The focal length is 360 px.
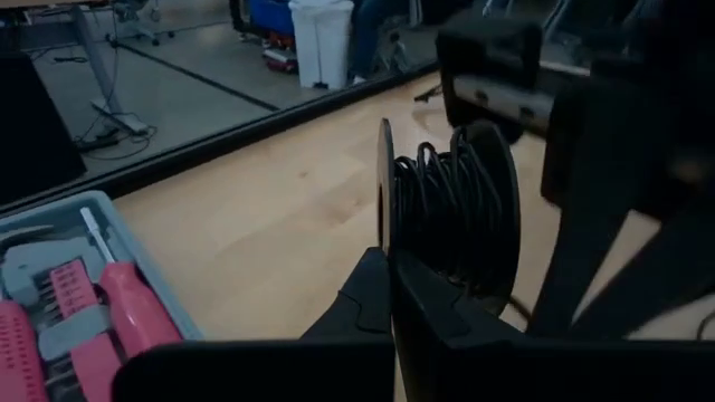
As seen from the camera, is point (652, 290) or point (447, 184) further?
point (447, 184)

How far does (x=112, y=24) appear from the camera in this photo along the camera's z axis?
3699mm

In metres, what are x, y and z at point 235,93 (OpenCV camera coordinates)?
(-0.944, -0.839, 2.730)

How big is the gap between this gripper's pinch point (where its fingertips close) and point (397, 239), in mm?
9

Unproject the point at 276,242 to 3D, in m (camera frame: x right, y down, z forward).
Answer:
(-0.063, 0.030, 0.274)

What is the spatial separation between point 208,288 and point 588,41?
304.0cm

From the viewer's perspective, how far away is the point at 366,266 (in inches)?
3.56

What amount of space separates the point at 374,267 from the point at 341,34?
2.722 m

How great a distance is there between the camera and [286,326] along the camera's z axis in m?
0.216

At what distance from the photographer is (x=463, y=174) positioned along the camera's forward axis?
12.6 centimetres

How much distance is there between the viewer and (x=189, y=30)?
4.356 meters

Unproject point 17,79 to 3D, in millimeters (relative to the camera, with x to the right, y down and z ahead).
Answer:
(-1380, -500, 1444)

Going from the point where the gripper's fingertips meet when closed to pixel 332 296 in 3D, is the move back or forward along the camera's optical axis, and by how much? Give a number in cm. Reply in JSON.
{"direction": "forward", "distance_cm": 12.5}

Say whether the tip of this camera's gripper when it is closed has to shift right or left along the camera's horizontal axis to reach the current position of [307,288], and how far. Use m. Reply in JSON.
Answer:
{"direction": "left", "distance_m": 0.044}

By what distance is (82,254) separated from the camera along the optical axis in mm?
233

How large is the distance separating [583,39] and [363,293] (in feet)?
10.155

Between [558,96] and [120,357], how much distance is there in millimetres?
218

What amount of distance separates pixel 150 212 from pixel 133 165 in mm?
59

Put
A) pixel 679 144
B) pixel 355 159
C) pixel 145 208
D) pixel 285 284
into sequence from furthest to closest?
pixel 355 159
pixel 145 208
pixel 285 284
pixel 679 144

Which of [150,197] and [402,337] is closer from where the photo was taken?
[402,337]

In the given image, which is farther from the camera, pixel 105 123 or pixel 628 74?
pixel 105 123

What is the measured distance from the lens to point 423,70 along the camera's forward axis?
1.959 feet

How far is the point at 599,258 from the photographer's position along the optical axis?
0.294ft

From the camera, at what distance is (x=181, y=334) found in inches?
7.18

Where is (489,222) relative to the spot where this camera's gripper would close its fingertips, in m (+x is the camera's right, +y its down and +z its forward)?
(0.032, -0.013, 0.008)

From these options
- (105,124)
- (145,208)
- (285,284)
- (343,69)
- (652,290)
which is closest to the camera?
(652,290)

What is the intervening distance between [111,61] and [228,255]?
399.3 centimetres
